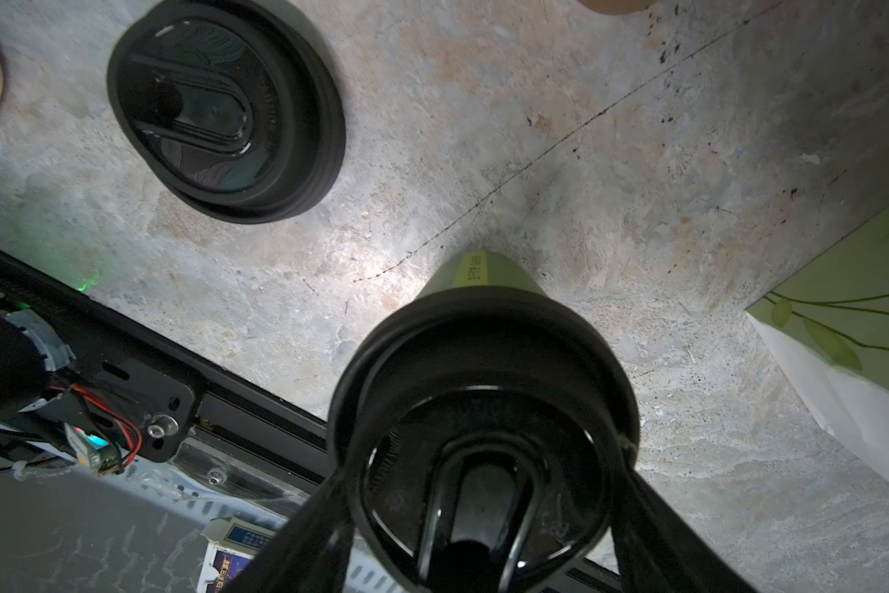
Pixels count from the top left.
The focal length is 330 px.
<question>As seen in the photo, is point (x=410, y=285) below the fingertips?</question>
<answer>no</answer>
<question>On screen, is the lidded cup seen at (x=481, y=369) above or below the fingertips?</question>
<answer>above</answer>
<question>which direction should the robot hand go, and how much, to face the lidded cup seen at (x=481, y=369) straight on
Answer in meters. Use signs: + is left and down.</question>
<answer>-0.001, -0.041</answer>
